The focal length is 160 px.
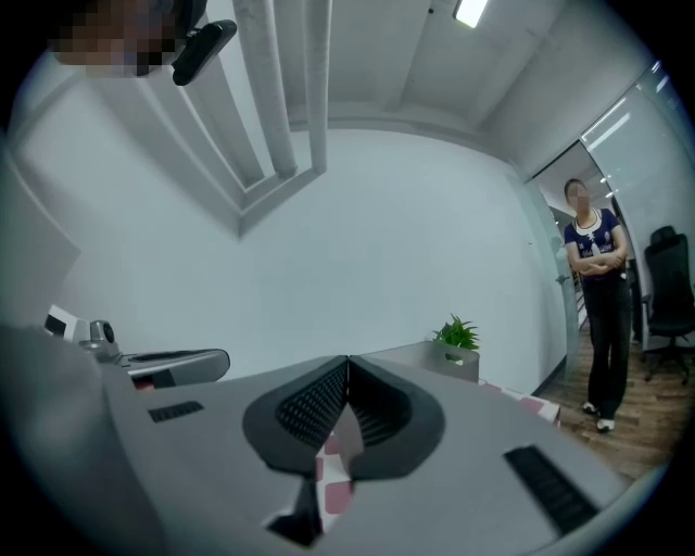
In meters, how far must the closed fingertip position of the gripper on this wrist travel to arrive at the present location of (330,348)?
0.671

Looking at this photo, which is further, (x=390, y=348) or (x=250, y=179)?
(x=250, y=179)

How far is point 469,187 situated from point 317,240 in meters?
1.289

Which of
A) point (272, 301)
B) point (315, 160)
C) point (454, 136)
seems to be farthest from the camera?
point (454, 136)

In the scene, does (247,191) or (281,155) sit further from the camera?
(247,191)

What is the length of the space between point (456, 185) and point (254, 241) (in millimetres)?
1449

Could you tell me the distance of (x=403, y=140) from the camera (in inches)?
42.74

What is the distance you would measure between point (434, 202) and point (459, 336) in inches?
33.08

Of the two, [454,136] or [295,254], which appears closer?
[295,254]

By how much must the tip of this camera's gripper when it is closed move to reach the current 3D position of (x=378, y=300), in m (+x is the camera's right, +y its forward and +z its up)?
(0.153, 0.678, -0.070)

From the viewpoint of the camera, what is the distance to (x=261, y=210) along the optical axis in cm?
81.8

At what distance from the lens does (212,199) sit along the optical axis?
561mm

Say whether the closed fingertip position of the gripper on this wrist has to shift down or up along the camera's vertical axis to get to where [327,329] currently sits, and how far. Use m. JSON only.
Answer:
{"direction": "down", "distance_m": 0.198}

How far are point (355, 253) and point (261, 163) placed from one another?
30.67 inches

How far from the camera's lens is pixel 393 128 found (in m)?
1.126

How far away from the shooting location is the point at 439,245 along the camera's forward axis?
0.894 m

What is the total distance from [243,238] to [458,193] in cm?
146.5

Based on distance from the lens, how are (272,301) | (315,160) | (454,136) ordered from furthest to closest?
(454,136) → (315,160) → (272,301)

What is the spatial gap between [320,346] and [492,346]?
1.061 meters

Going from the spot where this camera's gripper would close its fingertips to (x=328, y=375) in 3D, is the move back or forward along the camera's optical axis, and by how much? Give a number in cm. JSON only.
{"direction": "back", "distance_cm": 2.5}

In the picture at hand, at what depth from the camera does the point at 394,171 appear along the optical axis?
0.986 metres

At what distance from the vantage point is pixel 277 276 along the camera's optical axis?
0.754m

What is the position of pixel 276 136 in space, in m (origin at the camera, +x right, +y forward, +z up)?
(-0.346, 0.610, 0.667)

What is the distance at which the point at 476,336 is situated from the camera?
1.912 ft

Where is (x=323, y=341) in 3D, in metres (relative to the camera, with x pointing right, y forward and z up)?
(-0.116, 0.714, -0.304)

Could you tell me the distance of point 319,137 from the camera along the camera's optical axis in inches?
26.54

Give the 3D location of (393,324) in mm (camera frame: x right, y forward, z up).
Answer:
(221, 767, -240)
